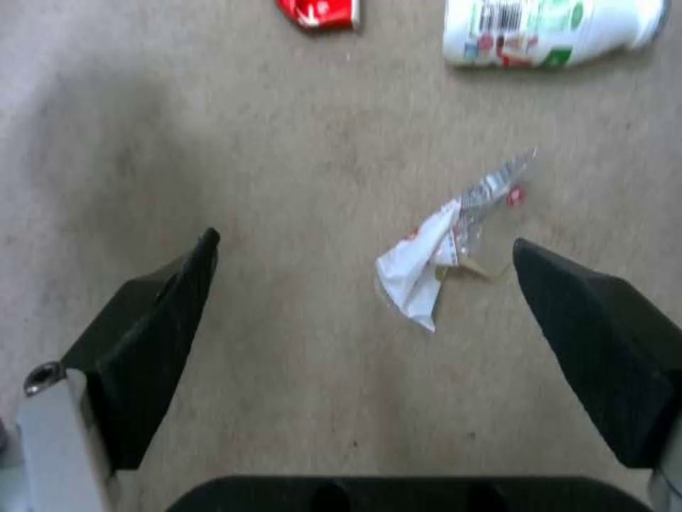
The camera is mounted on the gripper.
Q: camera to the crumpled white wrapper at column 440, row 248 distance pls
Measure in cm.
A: 23.0 centimetres
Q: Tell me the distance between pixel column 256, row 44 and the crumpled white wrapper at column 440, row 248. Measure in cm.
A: 21.4 centimetres
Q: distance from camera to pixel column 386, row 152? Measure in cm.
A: 26.2 centimetres
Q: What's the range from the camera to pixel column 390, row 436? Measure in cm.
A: 21.9 centimetres
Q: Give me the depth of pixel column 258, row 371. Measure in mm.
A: 243 millimetres
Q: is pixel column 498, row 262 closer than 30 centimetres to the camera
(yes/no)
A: Yes
